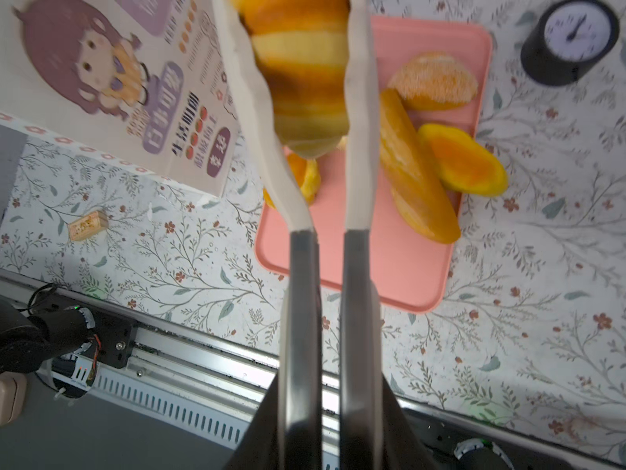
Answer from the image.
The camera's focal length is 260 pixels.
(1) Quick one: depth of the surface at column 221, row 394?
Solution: 39.5 cm
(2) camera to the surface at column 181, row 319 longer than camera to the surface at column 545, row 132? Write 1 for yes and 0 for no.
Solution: 1
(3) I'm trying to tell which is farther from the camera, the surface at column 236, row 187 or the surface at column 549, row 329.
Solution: The surface at column 236, row 187
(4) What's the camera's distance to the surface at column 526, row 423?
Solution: 30.3 cm
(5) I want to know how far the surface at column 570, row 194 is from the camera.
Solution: 31.0 cm
